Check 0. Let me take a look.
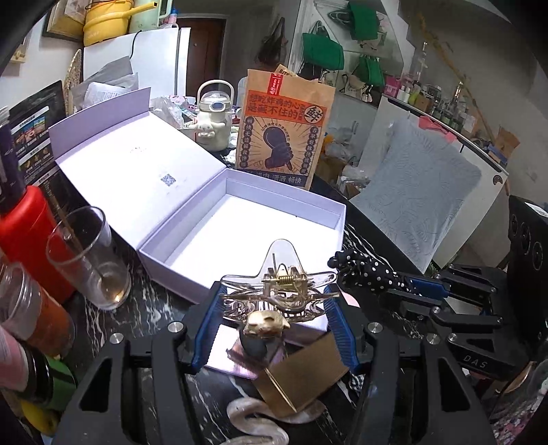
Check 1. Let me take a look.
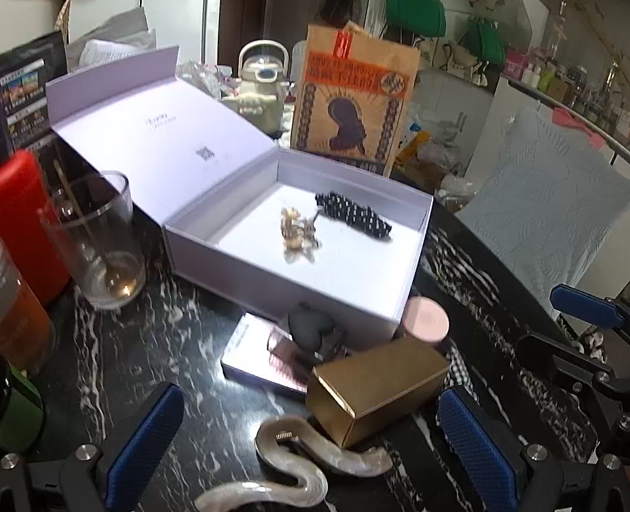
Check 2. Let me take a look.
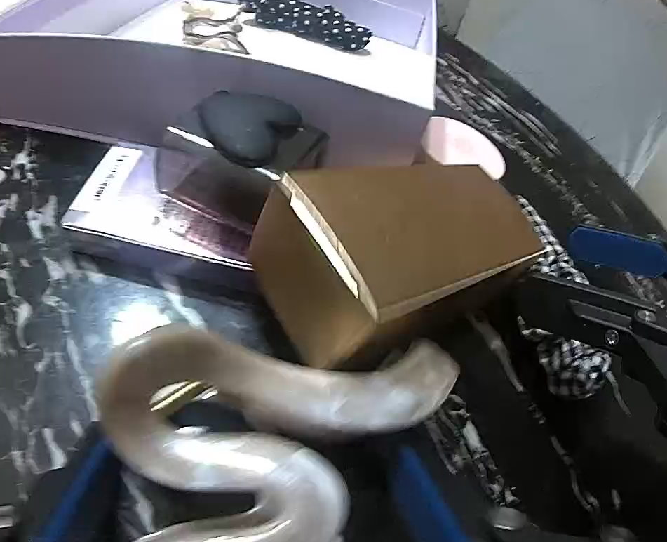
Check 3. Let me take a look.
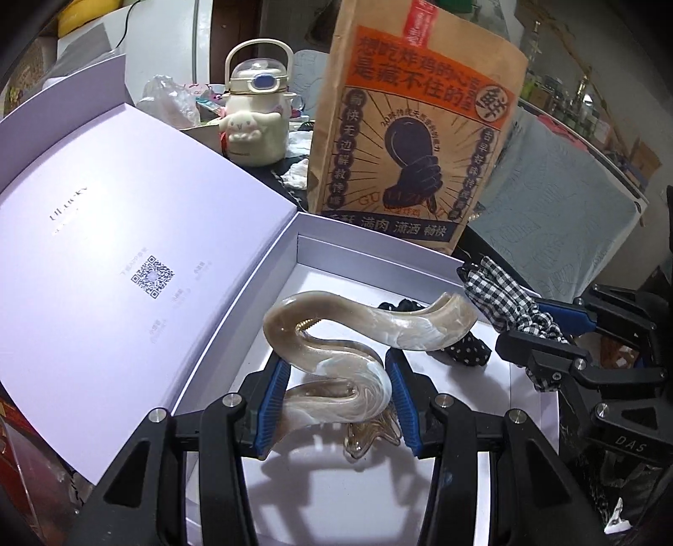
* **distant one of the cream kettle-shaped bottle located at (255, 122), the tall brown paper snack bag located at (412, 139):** The cream kettle-shaped bottle.
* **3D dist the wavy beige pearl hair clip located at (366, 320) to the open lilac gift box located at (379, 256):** 10.9 cm.
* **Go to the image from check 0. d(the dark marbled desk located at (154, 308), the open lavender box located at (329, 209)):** 30.3 cm.
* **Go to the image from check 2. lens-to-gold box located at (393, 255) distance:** 10.4 cm.
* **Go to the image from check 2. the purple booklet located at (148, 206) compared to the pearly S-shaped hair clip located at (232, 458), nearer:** The pearly S-shaped hair clip.
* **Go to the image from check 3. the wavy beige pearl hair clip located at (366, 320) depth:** 10.0 cm.
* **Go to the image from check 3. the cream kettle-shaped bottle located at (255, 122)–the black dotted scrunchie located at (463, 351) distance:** 33.2 cm.
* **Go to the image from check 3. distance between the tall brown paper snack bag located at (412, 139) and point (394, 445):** 21.7 cm.
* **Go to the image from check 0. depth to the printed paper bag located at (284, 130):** 33.5 cm.
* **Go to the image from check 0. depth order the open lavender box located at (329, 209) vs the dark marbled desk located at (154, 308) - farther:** The open lavender box.
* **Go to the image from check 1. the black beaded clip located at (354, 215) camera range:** 37.9 cm.
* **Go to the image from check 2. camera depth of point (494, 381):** 15.2 cm.
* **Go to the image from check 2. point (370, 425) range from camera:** 9.8 cm.
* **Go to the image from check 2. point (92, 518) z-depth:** 7.1 cm.
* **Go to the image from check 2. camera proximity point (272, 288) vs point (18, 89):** Point (272, 288).
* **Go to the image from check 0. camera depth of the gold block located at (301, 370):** 15.0 cm.
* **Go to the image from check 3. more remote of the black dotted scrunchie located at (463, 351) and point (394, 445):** The black dotted scrunchie located at (463, 351).
